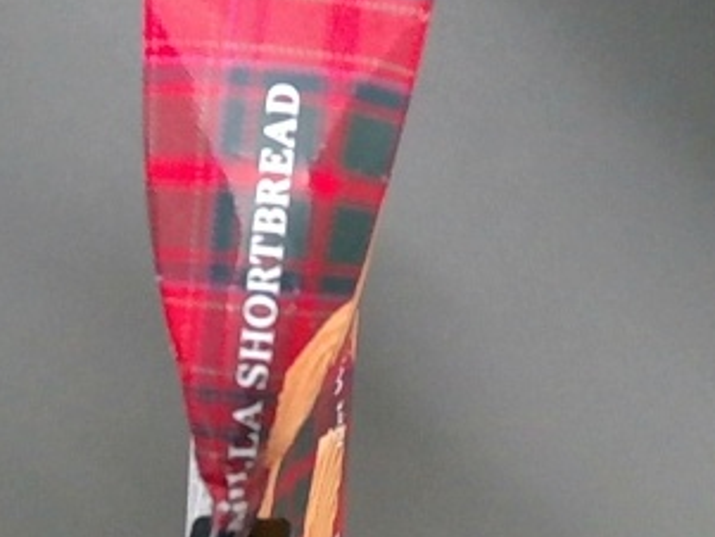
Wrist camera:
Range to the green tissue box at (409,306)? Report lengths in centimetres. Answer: I don't see a green tissue box.
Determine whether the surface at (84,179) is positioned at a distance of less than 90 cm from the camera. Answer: Yes
